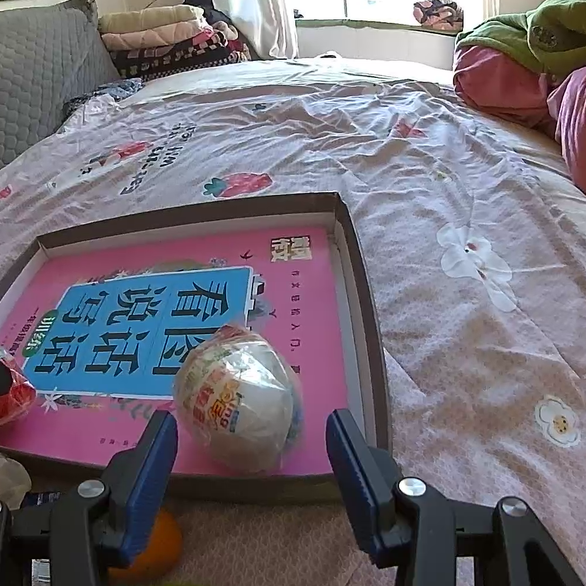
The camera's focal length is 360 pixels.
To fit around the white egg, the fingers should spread 4 cm.
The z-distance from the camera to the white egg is 12 cm.
